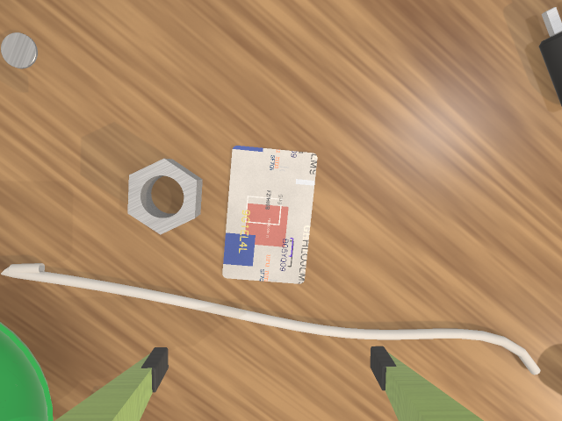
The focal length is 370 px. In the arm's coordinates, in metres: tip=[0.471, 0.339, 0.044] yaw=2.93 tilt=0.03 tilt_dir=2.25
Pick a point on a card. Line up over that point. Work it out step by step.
Card: pixel (269, 214)
Going straight down, the gripper lands at: (267, 276)
Gap right in the picture ≈ 0.001 m
Gap up in the picture ≈ 0.041 m
Picture right, in the arm's axes = (cos(yaw), sin(yaw)) = (cos(2.93), sin(2.93)) = (-0.978, 0.210)
Picture up, in the arm's axes = (-sin(yaw), cos(yaw)) = (-0.210, -0.978)
Move = gap right * picture right + gap up * picture up = 0.001 * (-0.978, 0.210) + 0.041 * (-0.210, -0.978) = (-0.010, -0.040) m
Goal = tip + move = (0.471, 0.339) + (-0.010, -0.040) = (0.461, 0.299) m
Length of the move = sqrt((-0.010)^2 + (-0.040)^2) = 0.041 m
Lined up to begin with (within 0.02 m)? 0.041 >= 0.02, so no
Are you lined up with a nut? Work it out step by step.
Nut: pixel (145, 202)
Going straight down, the gripper lands at: (267, 276)
Gap right in the picture ≈ -0.072 m
Gap up in the picture ≈ 0.050 m
Picture right, in the arm's axes = (cos(yaw), sin(yaw)) = (cos(2.93), sin(2.93)) = (-0.978, 0.210)
Picture up, in the arm's axes = (-sin(yaw), cos(yaw)) = (-0.210, -0.978)
Move = gap right * picture right + gap up * picture up = -0.072 * (-0.978, 0.210) + 0.050 * (-0.210, -0.978) = (0.060, -0.064) m
Goal = tip + move = (0.471, 0.339) + (0.060, -0.064) = (0.531, 0.275) m
Length of the move = sqrt(0.060^2 + (-0.064)^2) = 0.088 m
Lined up (within 0.02 m)? 0.088 >= 0.02, so no
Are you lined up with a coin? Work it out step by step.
Coin: pixel (18, 50)
Going straight down, the gripper lands at: (267, 276)
Gap right in the picture ≈ -0.146 m
Gap up in the picture ≈ 0.138 m
Picture right, in the arm's axes = (cos(yaw), sin(yaw)) = (cos(2.93), sin(2.93)) = (-0.978, 0.210)
Picture up, in the arm's axes = (-sin(yaw), cos(yaw)) = (-0.210, -0.978)
Move = gap right * picture right + gap up * picture up = -0.146 * (-0.978, 0.210) + 0.138 * (-0.210, -0.978) = (0.114, -0.166) m
Goal = tip + move = (0.471, 0.339) + (0.114, -0.166) = (0.585, 0.173) m
Length of the move = sqrt(0.114^2 + (-0.166)^2) = 0.201 m
Lined up (within 0.02 m)? 0.201 >= 0.02, so no
